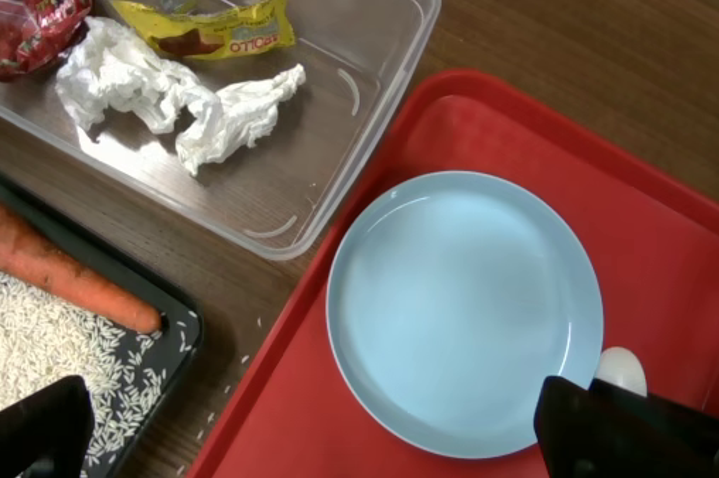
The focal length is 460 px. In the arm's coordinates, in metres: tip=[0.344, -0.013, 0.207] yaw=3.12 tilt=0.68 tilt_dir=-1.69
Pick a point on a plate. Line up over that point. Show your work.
Plate: pixel (466, 307)
Spot straight below the gripper: (290, 360)
Offset right in the image ≈ 0.121 m
Offset up in the image ≈ 0.036 m
Image right, in the arm's axes = (cos(yaw), sin(yaw)) = (cos(3.12), sin(3.12)) = (-1.000, 0.022)
Image up, in the arm's axes = (-sin(yaw), cos(yaw)) = (-0.022, -1.000)
Move = offset right × image right + offset up × image up = 0.121 × (-1.000, 0.022) + 0.036 × (-0.022, -1.000) = (-0.122, -0.033) m
Target = tip + move = (0.344, -0.013) + (-0.122, -0.033) = (0.222, -0.046) m
Length of the move = √((-0.122)² + (-0.033)²) = 0.126 m
Lined up already (within 0.02 m)? 0.126 ≥ 0.02, so no
